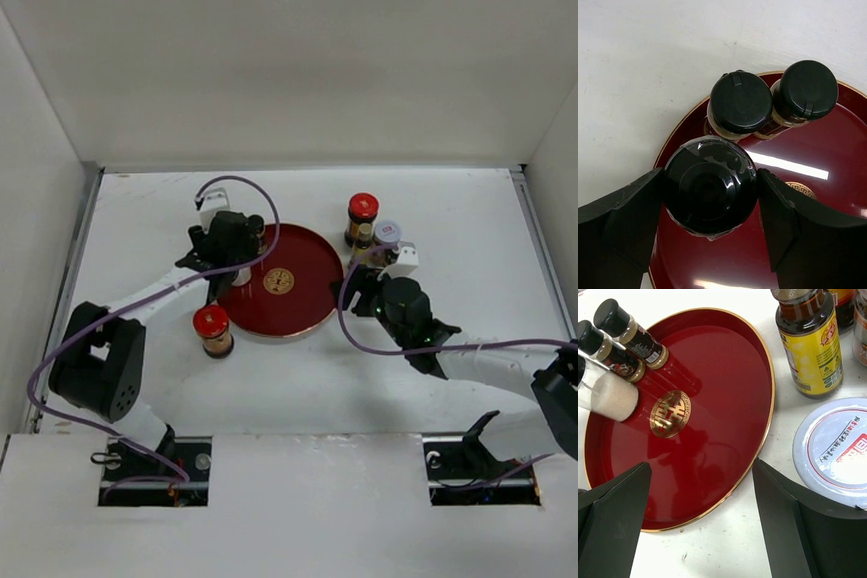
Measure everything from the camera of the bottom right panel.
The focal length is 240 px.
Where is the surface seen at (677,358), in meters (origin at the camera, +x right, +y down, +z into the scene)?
(-0.067, -0.111, 0.349)

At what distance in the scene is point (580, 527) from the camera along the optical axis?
67mm

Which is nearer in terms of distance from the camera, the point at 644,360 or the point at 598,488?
the point at 598,488

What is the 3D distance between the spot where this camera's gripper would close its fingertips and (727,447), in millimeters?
119

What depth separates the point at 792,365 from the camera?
0.653ft

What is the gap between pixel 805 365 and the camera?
189 mm

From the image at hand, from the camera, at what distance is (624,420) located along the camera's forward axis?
36.3 centimetres

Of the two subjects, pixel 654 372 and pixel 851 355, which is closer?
pixel 851 355

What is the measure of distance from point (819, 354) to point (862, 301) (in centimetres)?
4.4

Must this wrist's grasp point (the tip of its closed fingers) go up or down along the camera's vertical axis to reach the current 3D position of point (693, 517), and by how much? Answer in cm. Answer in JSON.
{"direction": "down", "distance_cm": 6.5}

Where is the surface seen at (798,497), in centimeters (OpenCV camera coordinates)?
(2.7, 2.3, 8.7)

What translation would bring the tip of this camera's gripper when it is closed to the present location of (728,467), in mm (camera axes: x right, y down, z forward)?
(19, 16, 109)

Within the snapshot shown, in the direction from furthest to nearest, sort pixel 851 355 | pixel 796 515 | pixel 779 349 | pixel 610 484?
pixel 779 349, pixel 851 355, pixel 610 484, pixel 796 515

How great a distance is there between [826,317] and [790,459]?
5.11 inches

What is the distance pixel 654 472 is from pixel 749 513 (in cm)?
13.6

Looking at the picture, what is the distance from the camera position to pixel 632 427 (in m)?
0.349

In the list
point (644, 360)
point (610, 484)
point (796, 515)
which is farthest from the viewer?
point (644, 360)

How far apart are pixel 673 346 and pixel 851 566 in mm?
366

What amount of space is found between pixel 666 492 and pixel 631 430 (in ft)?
0.391

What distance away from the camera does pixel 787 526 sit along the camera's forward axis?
3.37 inches

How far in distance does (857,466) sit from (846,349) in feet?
0.542

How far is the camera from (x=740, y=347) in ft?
0.987

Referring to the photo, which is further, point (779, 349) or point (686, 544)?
point (779, 349)

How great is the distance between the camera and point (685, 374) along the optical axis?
0.332m

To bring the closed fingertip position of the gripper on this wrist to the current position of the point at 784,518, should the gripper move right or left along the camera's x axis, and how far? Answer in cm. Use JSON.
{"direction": "right", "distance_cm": 3.7}

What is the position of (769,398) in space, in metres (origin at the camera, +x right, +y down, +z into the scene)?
(0.050, -0.037, 0.258)

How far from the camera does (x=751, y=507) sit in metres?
0.239
